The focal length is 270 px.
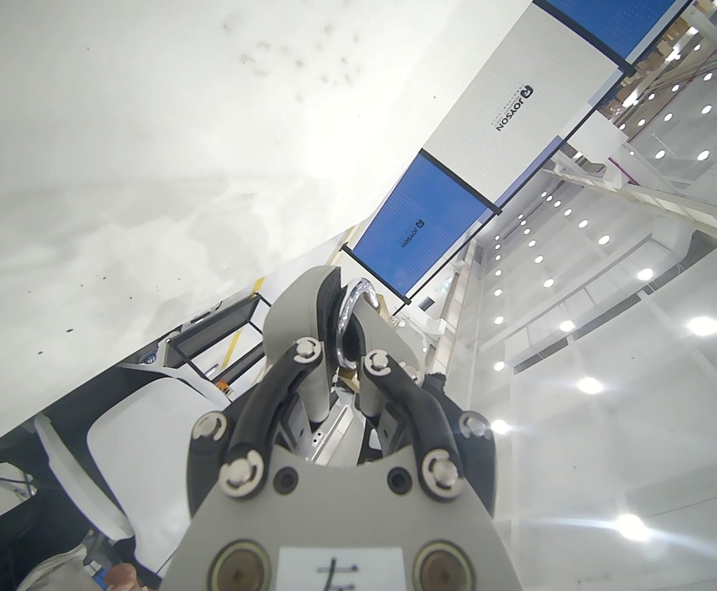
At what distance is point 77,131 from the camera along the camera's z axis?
0.089 m

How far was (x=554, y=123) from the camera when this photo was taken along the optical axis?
2223mm

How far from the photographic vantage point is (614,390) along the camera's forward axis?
682.7 centimetres

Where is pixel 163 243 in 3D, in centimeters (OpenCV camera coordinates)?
(-12.3, -3.5, 17.3)

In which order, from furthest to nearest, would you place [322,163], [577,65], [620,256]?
[620,256] > [577,65] > [322,163]

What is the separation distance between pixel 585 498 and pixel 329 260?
8707mm

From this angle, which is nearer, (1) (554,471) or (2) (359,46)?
(2) (359,46)

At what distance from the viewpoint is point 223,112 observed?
0.133 metres

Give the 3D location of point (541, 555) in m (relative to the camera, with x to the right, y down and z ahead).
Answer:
(4.890, 6.588, 6.115)

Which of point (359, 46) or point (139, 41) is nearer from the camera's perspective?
point (139, 41)

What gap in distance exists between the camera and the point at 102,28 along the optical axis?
0.072 m

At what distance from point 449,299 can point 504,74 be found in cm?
982.4

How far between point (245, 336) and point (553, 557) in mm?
9148

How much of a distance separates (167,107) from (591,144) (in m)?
12.752

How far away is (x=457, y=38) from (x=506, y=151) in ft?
9.268

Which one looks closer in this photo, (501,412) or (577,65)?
(577,65)

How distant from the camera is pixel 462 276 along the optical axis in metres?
11.676

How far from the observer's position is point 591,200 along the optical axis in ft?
32.497

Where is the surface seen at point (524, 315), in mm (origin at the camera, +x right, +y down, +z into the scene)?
(6568, 730, 9829)

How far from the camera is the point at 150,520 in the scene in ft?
1.062

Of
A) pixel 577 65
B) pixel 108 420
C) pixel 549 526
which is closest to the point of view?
pixel 108 420

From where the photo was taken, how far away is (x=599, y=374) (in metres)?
7.304

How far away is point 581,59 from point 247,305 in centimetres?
344.5
